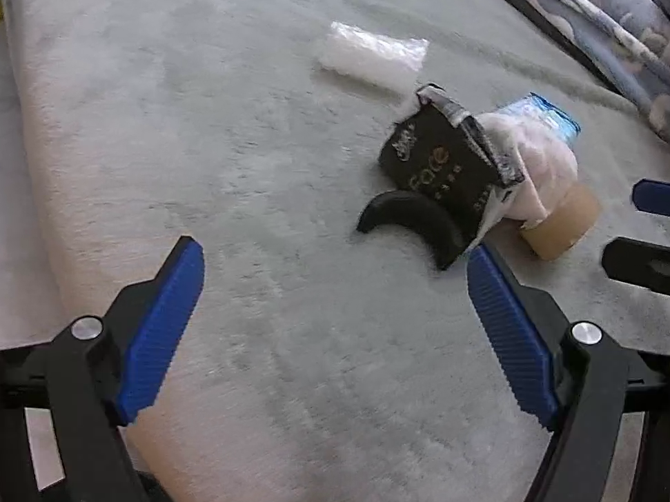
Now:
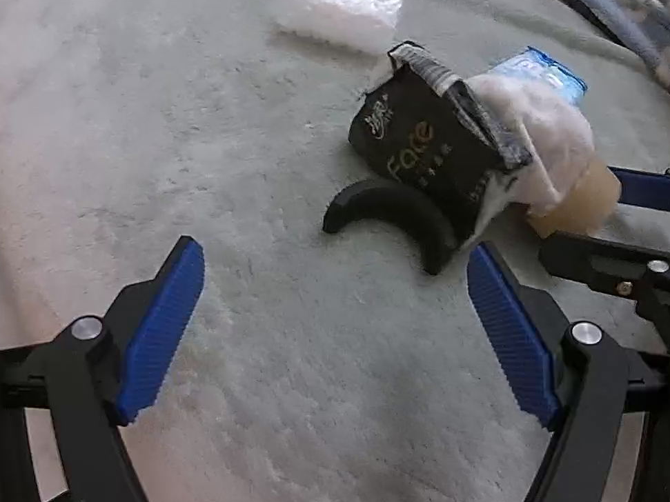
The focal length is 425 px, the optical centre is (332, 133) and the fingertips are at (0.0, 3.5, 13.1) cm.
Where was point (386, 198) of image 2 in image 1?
[408, 206]
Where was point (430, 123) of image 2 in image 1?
[445, 148]
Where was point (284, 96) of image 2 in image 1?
[326, 123]
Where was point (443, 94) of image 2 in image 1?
[457, 125]
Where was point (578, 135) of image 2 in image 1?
[564, 163]
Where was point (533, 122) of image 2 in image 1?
[526, 150]
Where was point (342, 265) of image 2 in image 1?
[371, 258]
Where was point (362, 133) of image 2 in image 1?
[390, 156]
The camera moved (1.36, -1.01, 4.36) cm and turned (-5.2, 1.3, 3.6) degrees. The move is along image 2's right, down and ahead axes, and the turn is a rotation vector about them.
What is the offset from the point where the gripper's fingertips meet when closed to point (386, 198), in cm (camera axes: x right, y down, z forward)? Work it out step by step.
Same point in image 1: (408, 206)
Lens distortion: small
Without the rotation = (408, 206) rotated by (5.2, -1.3, -3.6) degrees = (400, 162)
Parallax in y = 162 − 198 = -36 px
Pixels from centre = 162 − 133 = 29 px
Depth = (focal length × move down − pixels from centre × move ahead) ÷ parallax = (425 × (-1.01) − 29 × 4.36) ÷ (-36) = (-429.25 − 126.44) ÷ (-36) = -555.69 ÷ (-36) = 15.4 cm
Right of the camera = (x − centre x) × depth ÷ focal length = (386 − 332) × 15.4 ÷ 425 = 2.0 cm
Down from the camera = (y − centre y) × depth ÷ focal length = (198 − 133) × 15.4 ÷ 425 = 2.4 cm
Offset = (right, down, depth) − fingertips = (2.0, 2.4, 15.4) − (0.0, 3.5, 13.1) = (2.0, -1.1, 2.3) cm
Between the fingers? no
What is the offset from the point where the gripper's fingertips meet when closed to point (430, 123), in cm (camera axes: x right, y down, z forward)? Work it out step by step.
Same point in image 1: (445, 148)
Lens distortion: small
Without the rotation = (445, 148) rotated by (5.2, -1.3, -3.6) degrees = (434, 103)
Parallax in y = 103 − 123 = -20 px
Pixels from centre = 103 − 133 = -30 px
Depth = (focal length × move down − pixels from centre × move ahead) ÷ parallax = (425 × (-1.01) − (-30) × 4.36) ÷ (-20) = (-429.25 − (-130.8)) ÷ (-20) = -298.45 ÷ (-20) = 14.9 cm
Right of the camera = (x − centre x) × depth ÷ focal length = (430 − 332) × 14.9 ÷ 425 = 3.4 cm
Down from the camera = (y − centre y) × depth ÷ focal length = (123 − 133) × 14.9 ÷ 425 = -0.4 cm
Offset = (right, down, depth) − fingertips = (3.4, -0.4, 14.9) − (0.0, 3.5, 13.1) = (3.4, -3.9, 1.8) cm
Between the fingers? no
